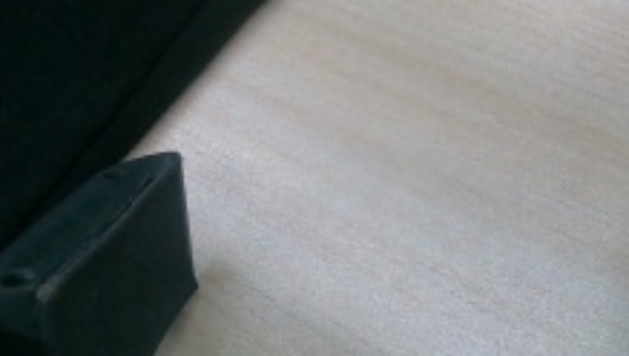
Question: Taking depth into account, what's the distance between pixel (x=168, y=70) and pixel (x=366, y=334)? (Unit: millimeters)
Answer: Taking depth into account, pixel (x=168, y=70) and pixel (x=366, y=334) are 67 mm apart.

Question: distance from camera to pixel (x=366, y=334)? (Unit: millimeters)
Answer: The depth of pixel (x=366, y=334) is 106 mm.

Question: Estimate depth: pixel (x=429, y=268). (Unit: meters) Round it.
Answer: Pixel (x=429, y=268) has a depth from the camera of 0.11 m.

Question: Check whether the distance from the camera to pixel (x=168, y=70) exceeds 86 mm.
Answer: yep

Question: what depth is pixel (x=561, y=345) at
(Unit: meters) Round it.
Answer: From where the picture was taken, pixel (x=561, y=345) is about 0.10 m away.

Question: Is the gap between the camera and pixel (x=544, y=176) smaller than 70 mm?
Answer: nope

